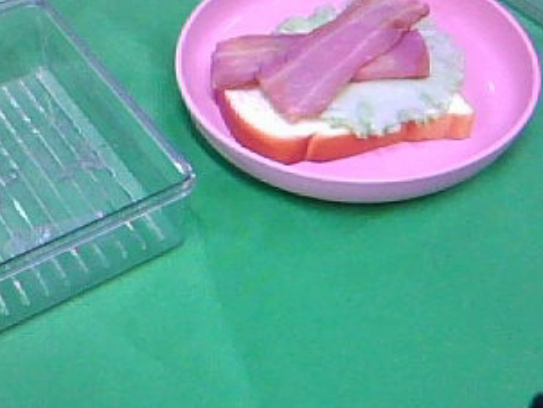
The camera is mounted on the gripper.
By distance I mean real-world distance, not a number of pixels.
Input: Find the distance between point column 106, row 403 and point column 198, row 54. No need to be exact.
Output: 9 in.
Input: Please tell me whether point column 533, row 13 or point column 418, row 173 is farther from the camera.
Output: Point column 533, row 13.
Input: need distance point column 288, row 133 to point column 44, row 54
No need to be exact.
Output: 7 in.
